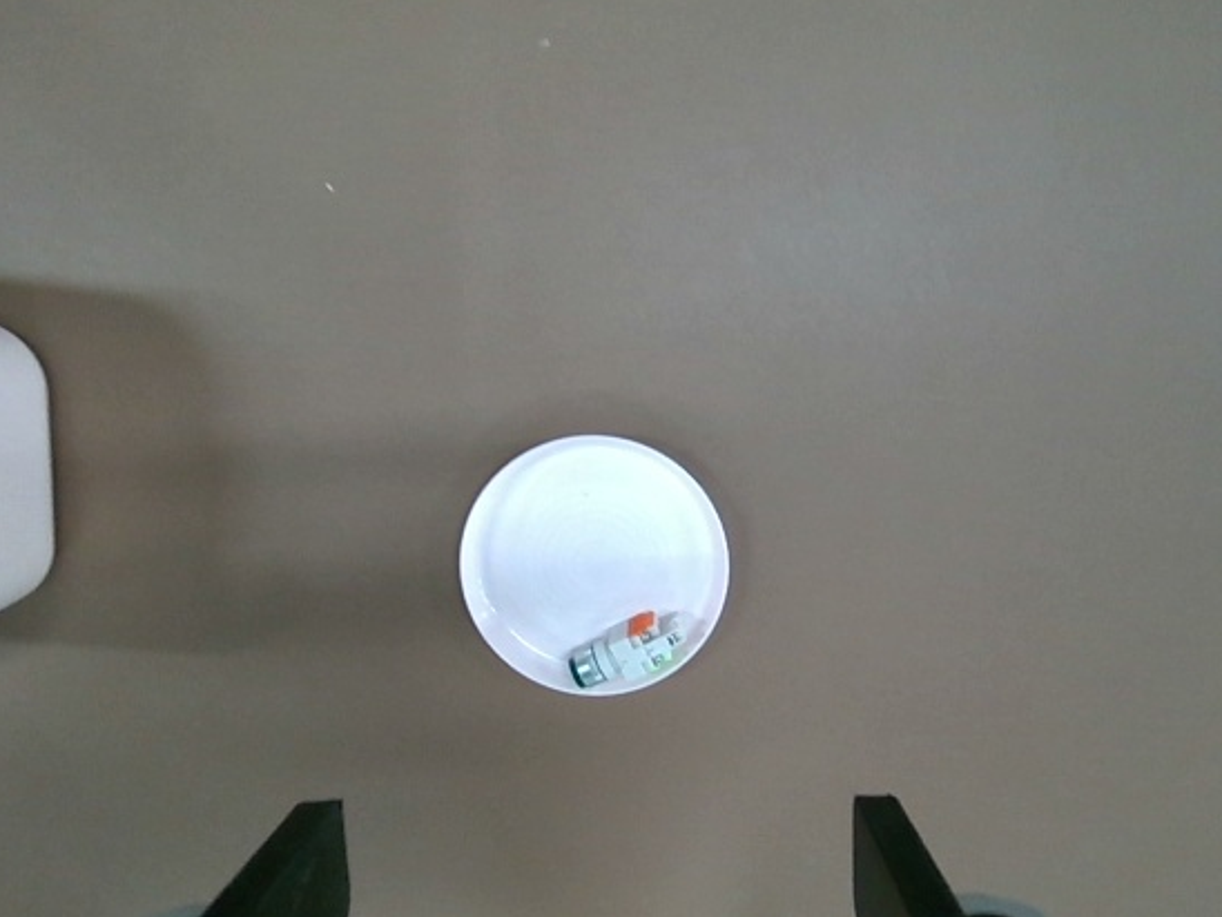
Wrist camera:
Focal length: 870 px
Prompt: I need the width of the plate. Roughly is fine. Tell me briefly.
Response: Close to 0.18 m.

